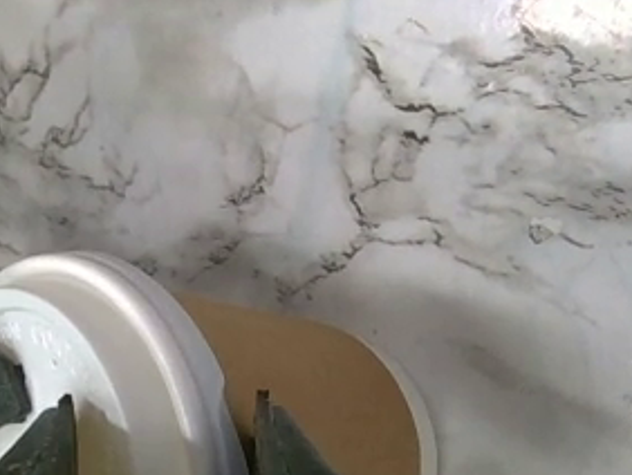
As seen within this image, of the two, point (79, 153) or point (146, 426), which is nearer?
point (146, 426)

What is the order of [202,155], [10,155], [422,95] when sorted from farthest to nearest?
[10,155], [202,155], [422,95]

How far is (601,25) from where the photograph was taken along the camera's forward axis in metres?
0.19

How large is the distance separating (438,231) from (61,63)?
0.496ft

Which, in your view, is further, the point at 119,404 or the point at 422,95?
the point at 422,95

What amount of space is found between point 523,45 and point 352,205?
55 mm

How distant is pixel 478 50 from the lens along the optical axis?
0.20 m

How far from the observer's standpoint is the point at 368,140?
0.723 feet

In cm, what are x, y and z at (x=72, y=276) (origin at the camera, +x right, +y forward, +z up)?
(-4.3, 15.1, -0.7)

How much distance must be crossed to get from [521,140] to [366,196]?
0.136 feet

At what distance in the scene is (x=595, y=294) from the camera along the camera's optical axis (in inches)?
7.44

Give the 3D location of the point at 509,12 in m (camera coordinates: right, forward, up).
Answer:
(0.040, 0.197, 0.047)

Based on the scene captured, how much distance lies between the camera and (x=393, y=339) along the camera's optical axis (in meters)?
0.22

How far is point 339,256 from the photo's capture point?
0.23 meters

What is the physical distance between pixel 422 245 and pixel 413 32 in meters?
0.05

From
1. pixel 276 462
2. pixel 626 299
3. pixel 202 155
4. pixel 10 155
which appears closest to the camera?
pixel 276 462

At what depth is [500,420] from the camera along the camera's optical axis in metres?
0.20

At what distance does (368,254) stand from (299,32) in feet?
0.20

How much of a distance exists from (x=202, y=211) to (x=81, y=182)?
5.8cm

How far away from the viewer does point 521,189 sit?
0.647 feet

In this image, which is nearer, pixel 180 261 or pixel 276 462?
pixel 276 462

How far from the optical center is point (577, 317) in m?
0.19

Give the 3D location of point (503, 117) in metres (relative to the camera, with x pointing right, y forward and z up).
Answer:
(0.040, 0.199, 0.025)
